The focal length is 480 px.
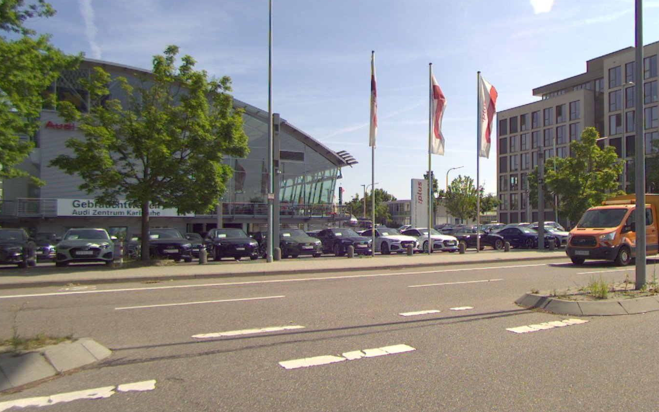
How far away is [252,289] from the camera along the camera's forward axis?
34.2ft

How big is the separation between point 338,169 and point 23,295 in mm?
33037

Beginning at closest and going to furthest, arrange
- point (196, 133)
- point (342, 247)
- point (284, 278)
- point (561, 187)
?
1. point (284, 278)
2. point (196, 133)
3. point (342, 247)
4. point (561, 187)

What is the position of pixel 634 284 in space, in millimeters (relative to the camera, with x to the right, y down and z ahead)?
(5555, 1367, 8163)

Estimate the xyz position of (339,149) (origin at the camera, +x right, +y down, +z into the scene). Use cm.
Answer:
(93, -460, 4044)

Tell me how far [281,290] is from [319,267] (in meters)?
5.85

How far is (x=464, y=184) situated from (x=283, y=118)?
2352 centimetres

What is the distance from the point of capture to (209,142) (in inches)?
665

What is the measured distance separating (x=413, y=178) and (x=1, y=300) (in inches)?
935

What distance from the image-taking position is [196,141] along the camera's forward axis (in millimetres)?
16005

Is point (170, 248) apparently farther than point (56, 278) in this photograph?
Yes

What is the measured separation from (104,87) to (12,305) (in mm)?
9384

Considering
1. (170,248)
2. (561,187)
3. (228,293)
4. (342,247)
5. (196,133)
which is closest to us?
(228,293)

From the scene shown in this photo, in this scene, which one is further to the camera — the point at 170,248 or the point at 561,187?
the point at 561,187

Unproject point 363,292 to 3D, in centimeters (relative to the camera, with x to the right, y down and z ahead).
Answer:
(68, 161, 918)

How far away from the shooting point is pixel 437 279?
11181mm

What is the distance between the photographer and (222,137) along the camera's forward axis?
1674 cm

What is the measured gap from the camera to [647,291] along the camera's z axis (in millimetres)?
7550

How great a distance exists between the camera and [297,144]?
41.5 meters

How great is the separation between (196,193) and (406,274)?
9.32 metres

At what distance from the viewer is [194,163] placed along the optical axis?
1730cm

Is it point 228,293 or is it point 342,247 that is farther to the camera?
point 342,247

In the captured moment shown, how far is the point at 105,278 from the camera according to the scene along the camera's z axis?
43.7 ft
